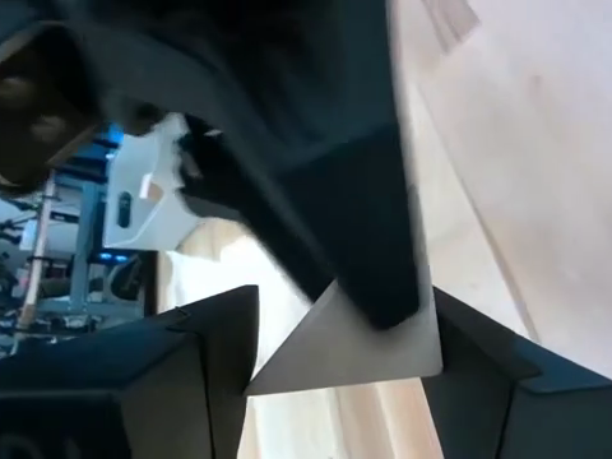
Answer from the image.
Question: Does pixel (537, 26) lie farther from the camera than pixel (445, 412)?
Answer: Yes

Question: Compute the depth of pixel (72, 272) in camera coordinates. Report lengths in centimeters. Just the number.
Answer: 332.6

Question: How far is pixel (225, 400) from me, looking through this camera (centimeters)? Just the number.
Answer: 7.4

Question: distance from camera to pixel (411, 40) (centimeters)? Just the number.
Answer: 25.5

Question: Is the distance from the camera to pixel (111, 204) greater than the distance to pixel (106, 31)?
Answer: Yes

